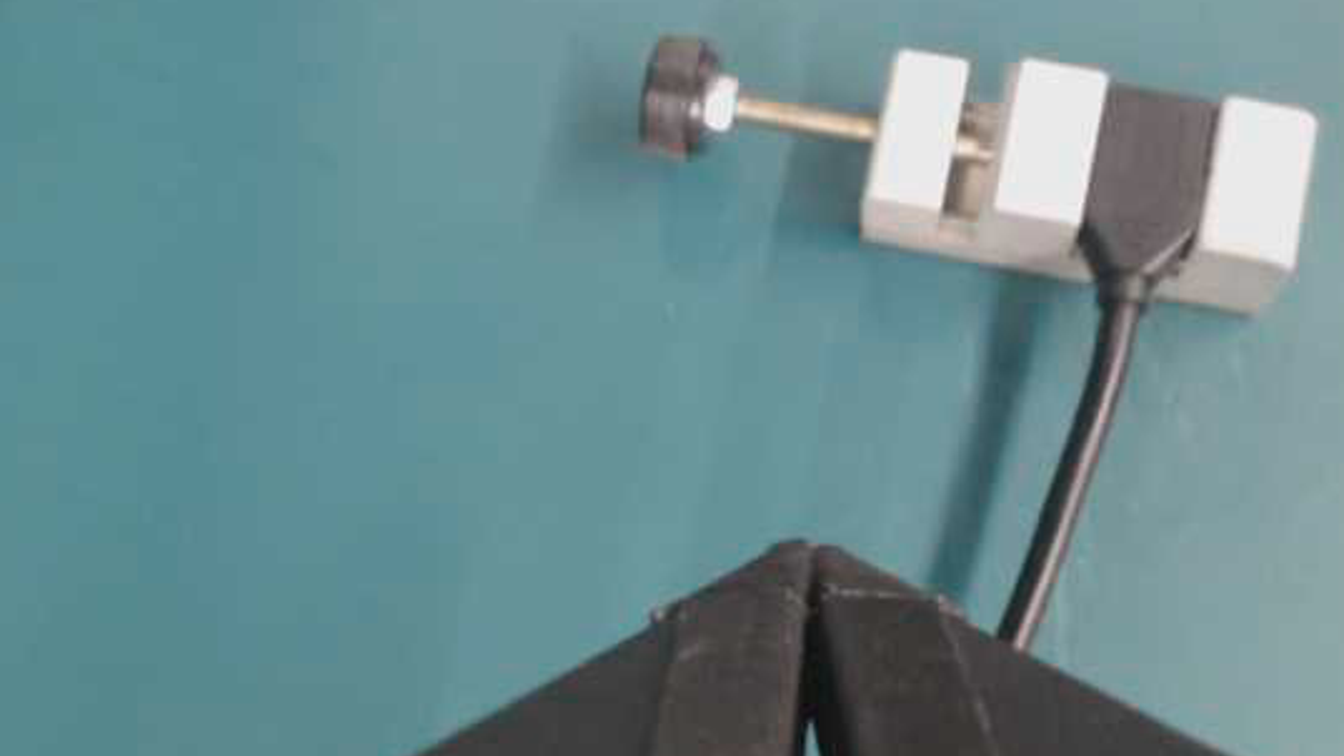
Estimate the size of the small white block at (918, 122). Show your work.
Real size ≈ 2.9 cm
Edge pixels: (895, 240), (932, 54)
Apparent size = sqrt((932 - 895)^2 + (240 - 54)^2) = 190 px
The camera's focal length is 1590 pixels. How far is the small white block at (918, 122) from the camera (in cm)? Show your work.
Distance = focal length * real size / apparent size = 1590 * 2.9 / 190 = 24.3 cm
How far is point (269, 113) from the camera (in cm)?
26.5
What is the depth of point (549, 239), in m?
0.259
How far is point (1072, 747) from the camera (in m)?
0.089
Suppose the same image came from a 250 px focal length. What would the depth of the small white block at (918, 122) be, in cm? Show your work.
Distance = focal length * real size / apparent size = 250 * 2.9 / 190 = 3.8 cm
